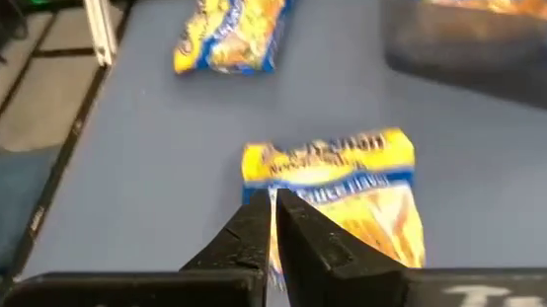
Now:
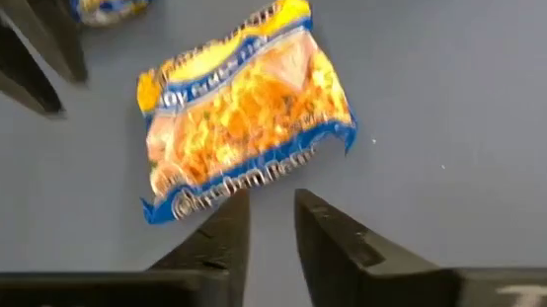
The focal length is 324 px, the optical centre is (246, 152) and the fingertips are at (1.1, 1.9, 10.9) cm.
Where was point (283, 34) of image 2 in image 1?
[389, 180]
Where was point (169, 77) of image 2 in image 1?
[280, 171]
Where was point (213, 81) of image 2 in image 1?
[319, 195]
